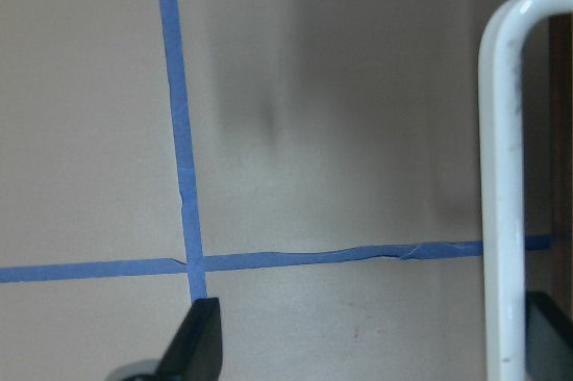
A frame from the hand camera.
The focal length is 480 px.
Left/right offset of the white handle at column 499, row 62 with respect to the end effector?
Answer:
3.8 cm right.
